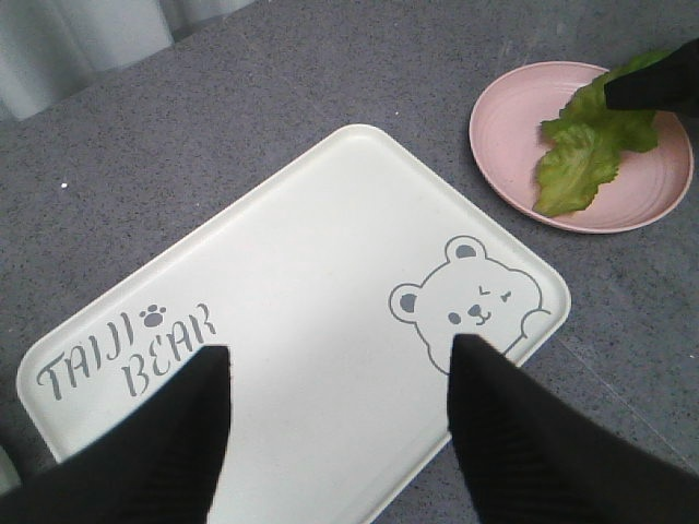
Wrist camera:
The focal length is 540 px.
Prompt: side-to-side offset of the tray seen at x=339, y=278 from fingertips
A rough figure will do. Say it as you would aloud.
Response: one centimetre to the right

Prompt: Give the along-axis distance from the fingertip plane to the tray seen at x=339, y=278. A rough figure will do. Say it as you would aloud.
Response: thirty centimetres

